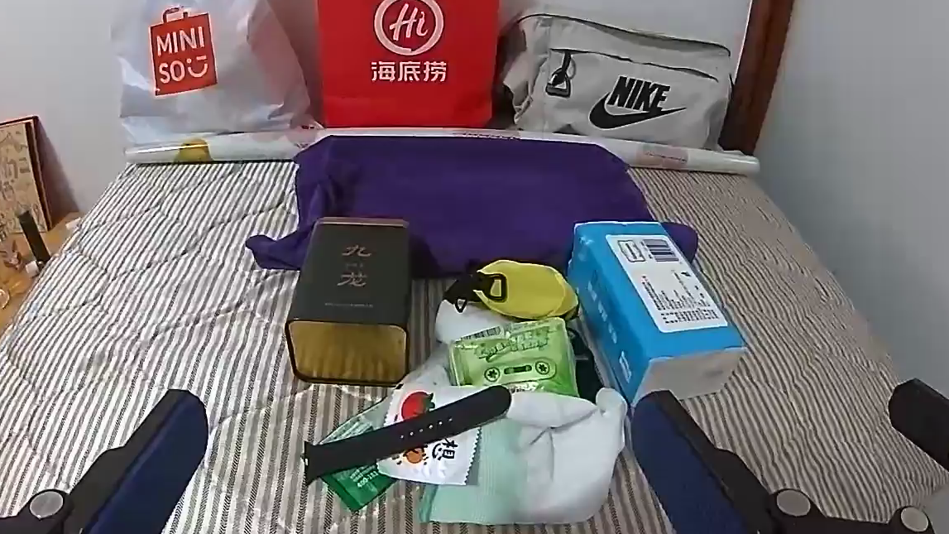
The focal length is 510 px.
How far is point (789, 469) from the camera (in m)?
0.280
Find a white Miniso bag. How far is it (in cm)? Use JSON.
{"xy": [206, 60], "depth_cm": 53.0}
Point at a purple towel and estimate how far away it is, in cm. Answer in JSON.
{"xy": [477, 202], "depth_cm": 53.9}
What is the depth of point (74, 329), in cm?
36.4
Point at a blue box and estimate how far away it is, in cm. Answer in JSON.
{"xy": [657, 329], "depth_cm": 31.8}
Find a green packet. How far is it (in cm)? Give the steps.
Location: (528, 355)
Edge pixels: (449, 356), (572, 356)
Span in the image = 572 - 449 = 123 px
Physical span ≈ 7.6 cm
Distance = focal length * physical span / span in the image = 510 * 7.6 / 123 = 31.5 cm
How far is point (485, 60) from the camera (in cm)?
62.0
